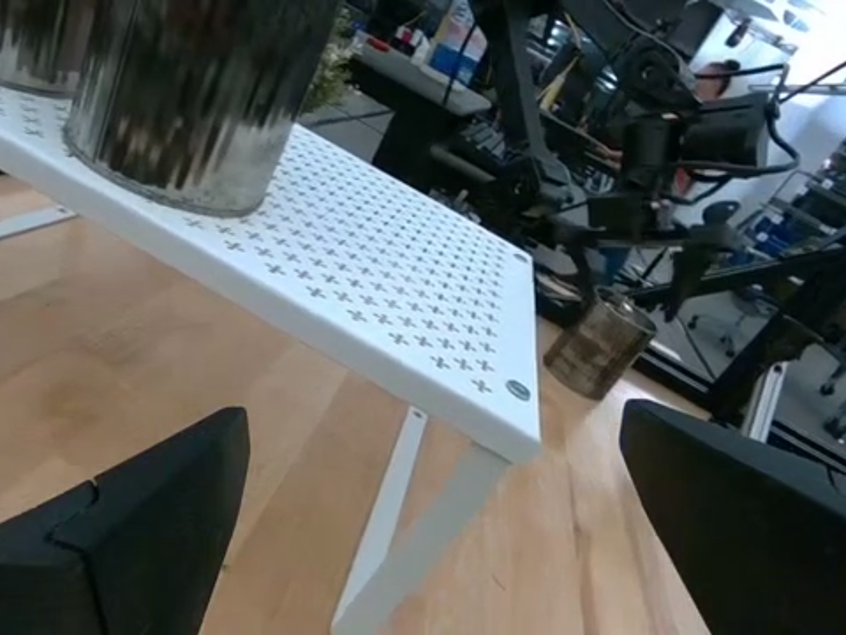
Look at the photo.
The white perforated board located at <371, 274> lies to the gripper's left.
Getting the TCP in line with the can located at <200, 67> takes 6.6 centimeters to the left and 7.0 centimeters up.
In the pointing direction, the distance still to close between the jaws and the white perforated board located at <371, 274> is 12.6 centimeters.
